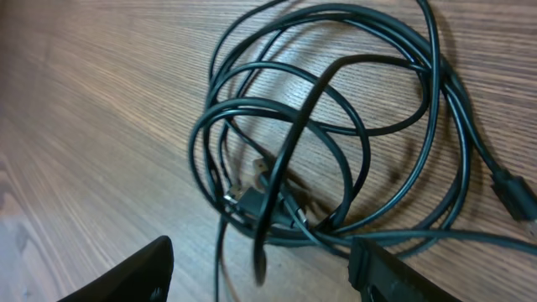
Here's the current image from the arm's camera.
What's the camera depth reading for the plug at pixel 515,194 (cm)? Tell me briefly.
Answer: Maybe 10.4 centimeters.
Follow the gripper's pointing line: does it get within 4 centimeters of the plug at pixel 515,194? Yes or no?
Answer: no
